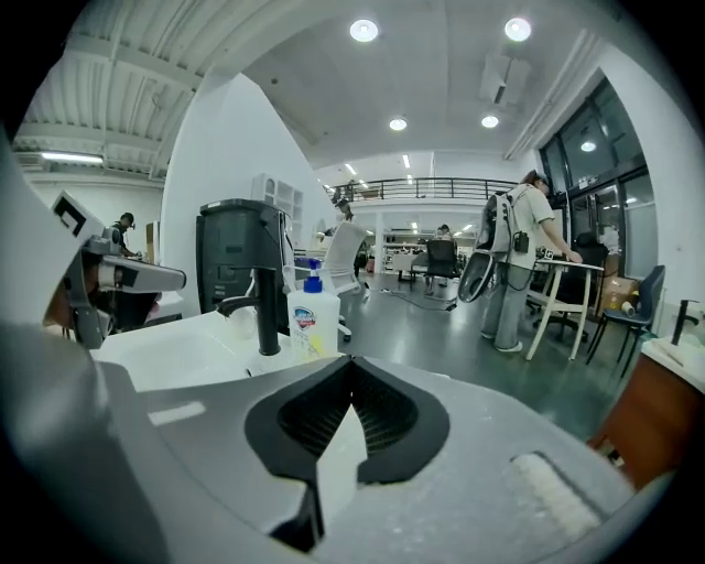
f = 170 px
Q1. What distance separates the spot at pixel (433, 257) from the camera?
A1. The spot at pixel (433, 257) sits about 2.57 meters away.

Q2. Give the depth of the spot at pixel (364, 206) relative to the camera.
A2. Approximately 5.91 meters.

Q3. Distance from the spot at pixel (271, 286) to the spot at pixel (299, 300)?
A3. Around 0.09 meters.

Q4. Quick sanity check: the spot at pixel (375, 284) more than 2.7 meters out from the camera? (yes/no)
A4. Yes.

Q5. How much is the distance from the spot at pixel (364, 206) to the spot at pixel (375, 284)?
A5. About 3.59 meters.

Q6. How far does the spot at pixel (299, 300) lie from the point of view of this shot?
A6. Estimated at 0.25 meters.

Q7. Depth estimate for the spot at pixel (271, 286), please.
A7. Roughly 0.30 meters.

